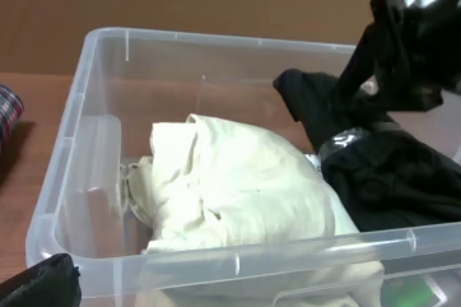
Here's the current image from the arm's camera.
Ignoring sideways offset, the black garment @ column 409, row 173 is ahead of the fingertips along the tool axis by 7.1 inches.
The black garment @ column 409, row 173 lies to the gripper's right.
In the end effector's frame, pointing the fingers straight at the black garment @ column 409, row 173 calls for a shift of 3.6 inches right and 3.4 inches down.
